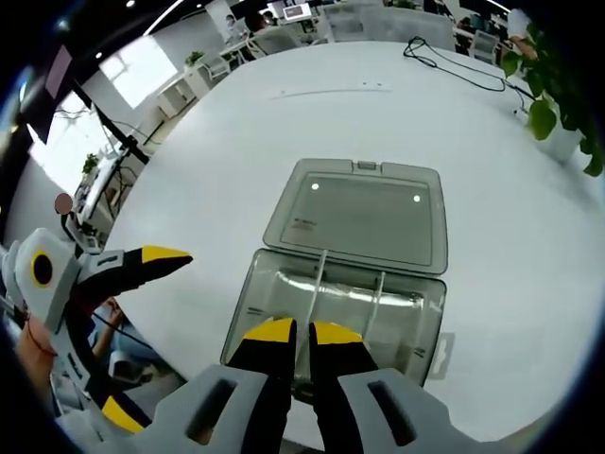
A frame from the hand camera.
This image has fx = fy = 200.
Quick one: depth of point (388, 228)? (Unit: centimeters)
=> 17
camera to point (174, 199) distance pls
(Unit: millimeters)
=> 336
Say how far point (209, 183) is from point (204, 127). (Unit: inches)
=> 11
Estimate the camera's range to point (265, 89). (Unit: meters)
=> 0.45
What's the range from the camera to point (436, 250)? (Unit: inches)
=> 6
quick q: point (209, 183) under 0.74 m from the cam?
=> yes
